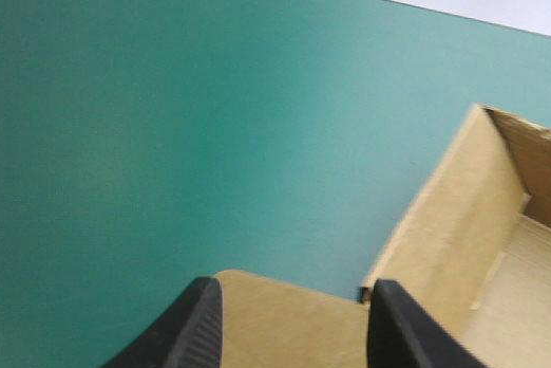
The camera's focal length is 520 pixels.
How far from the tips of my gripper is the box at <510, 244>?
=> about 366 mm
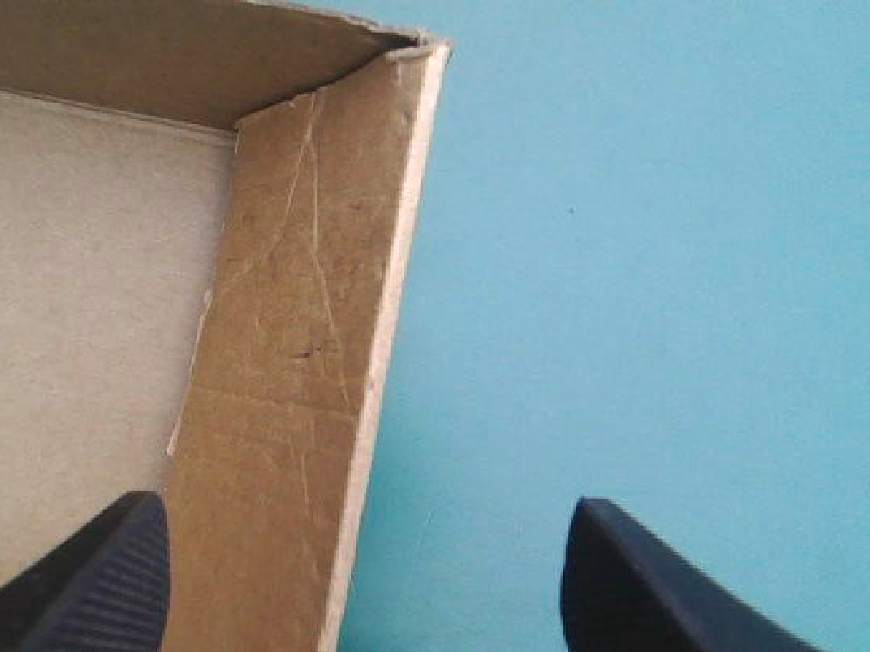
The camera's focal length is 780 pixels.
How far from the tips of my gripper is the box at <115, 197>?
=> about 203 mm
